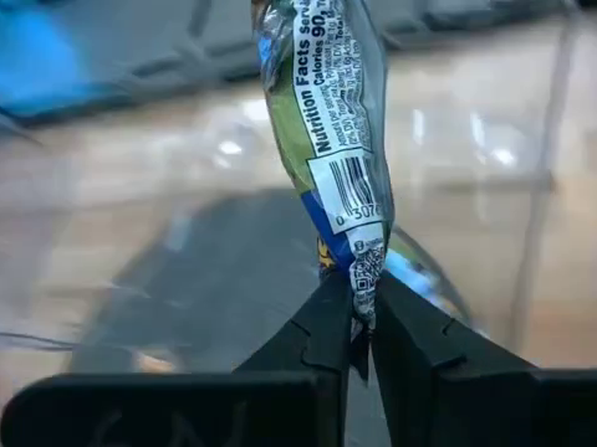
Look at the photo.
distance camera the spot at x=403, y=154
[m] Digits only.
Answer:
0.322
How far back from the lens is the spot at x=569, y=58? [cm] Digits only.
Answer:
29.0
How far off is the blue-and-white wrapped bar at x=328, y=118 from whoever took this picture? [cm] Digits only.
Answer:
10.5
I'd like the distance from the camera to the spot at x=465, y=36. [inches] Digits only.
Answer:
13.4
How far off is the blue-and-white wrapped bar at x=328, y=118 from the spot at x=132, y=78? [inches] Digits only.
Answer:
19.6
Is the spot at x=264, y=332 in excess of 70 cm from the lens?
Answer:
no
